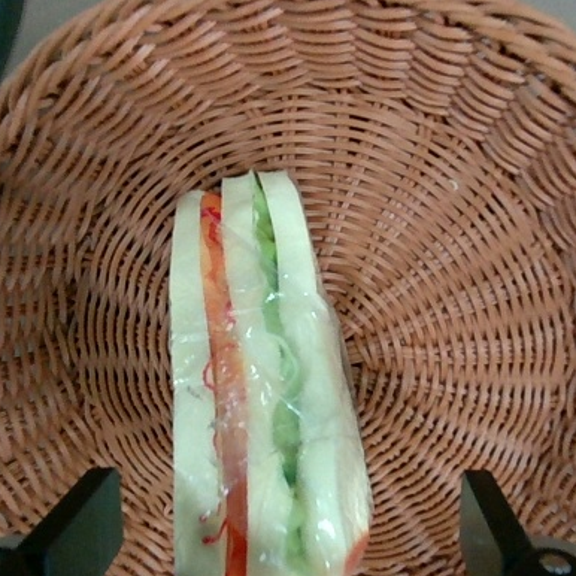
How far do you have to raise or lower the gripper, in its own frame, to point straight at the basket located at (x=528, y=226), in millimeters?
67 mm up.
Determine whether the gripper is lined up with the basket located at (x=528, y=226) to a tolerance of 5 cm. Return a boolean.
False
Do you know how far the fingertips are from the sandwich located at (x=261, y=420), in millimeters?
19 mm.
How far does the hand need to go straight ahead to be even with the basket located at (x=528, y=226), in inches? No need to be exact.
3 in.
